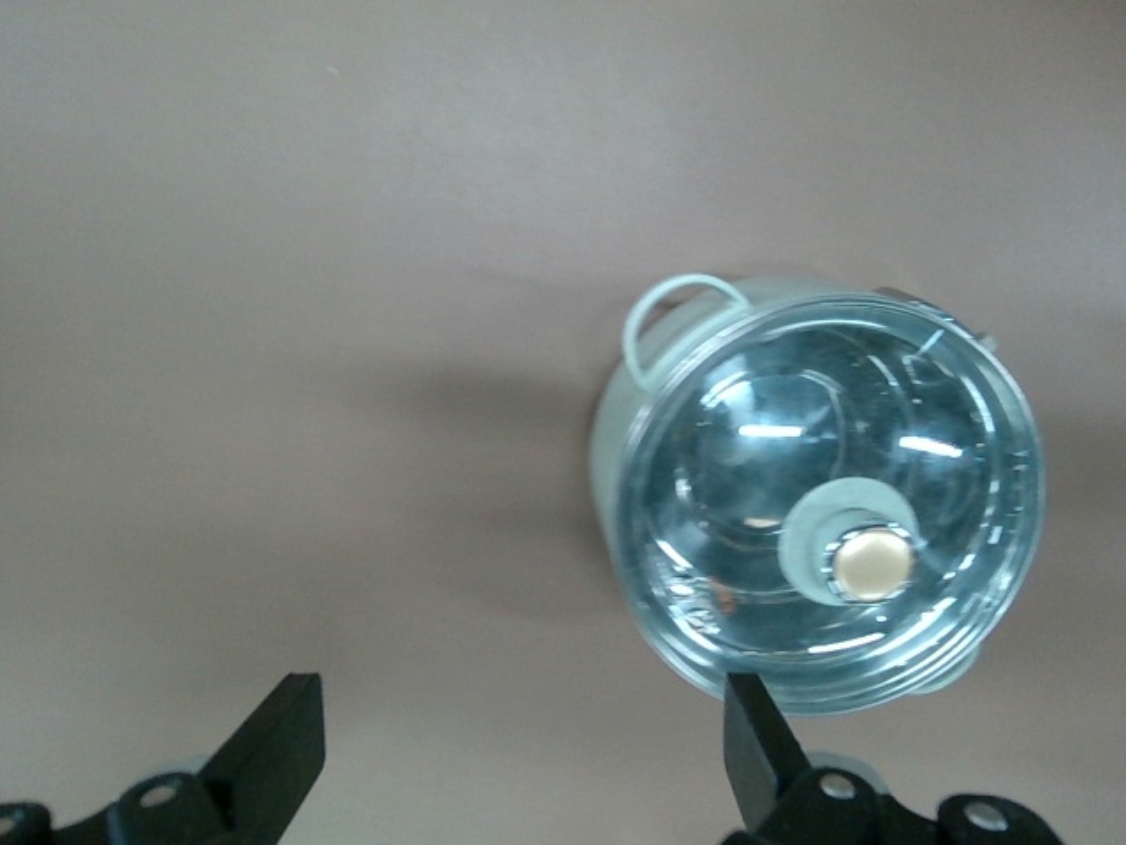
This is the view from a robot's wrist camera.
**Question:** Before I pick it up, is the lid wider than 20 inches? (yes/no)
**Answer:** No

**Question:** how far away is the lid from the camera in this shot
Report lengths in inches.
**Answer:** 13.1

